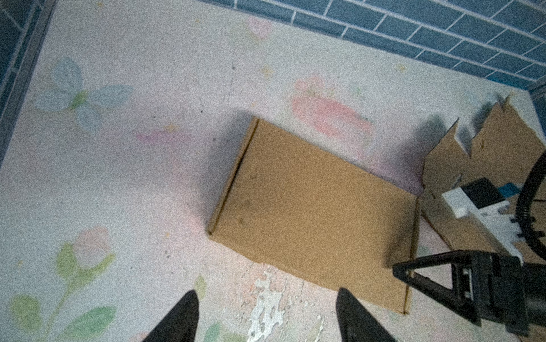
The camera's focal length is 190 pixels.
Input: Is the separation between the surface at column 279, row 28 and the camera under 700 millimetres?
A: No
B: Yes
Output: B
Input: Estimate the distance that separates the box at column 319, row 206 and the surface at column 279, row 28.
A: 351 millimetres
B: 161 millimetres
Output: A
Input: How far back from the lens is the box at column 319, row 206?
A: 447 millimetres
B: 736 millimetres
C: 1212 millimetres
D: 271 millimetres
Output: D
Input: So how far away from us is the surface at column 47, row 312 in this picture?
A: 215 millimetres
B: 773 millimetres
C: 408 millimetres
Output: A
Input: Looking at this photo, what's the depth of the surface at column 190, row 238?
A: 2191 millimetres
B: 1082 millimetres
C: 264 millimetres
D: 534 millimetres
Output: C
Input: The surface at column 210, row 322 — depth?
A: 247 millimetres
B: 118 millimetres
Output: A
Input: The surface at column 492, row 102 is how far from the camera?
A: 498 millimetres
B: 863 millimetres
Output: A
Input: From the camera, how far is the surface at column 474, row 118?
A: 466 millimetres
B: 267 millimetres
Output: A
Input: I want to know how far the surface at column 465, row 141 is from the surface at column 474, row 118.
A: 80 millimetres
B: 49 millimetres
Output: A
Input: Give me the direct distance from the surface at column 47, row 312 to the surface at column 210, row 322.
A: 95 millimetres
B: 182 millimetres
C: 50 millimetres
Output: B
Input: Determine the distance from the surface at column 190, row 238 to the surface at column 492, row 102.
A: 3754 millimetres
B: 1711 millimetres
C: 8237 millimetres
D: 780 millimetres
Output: D
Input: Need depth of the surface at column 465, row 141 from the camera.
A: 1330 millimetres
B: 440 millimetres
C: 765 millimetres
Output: B
